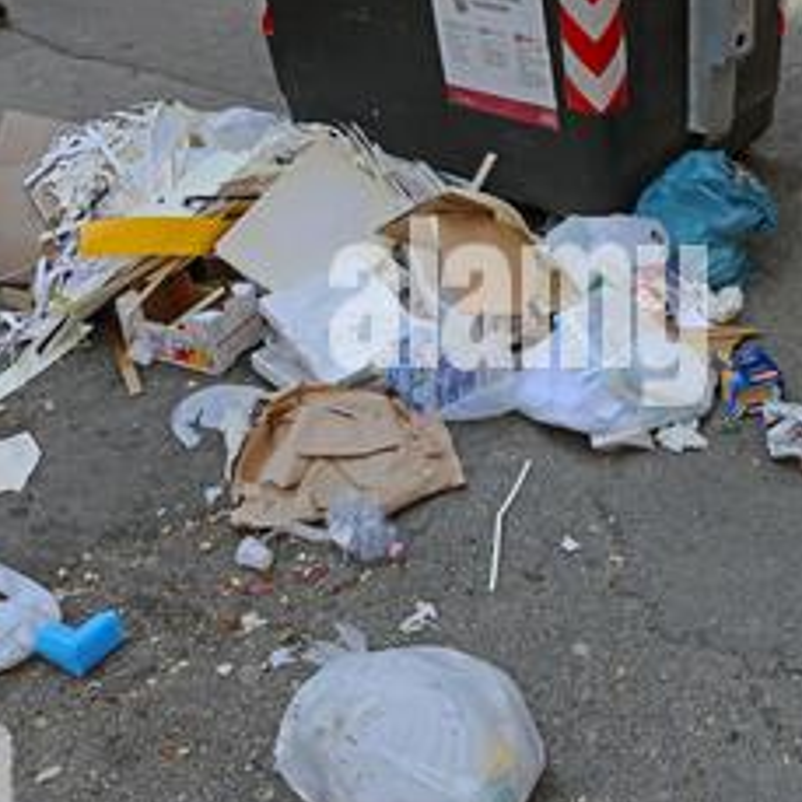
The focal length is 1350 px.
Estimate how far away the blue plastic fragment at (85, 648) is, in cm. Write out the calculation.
Edges: (34, 652), (127, 633)
Physical size ≈ 21.2 cm
Size in pixels = √((127 − 34)² + (652 − 633)²) = 95 px
Depth = focal length × physical size / size in pixels = 1350 × 21.2 / 95 = 301.3 cm
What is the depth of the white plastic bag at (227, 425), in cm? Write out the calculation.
Edges: (267, 392), (224, 475)
Physical size ≈ 27.2 cm
Size in pixels = √((267 − 224)² + (475 − 392)²) = 93 px
Depth = focal length × physical size / size in pixels = 1350 × 27.2 / 93 = 394.8 cm
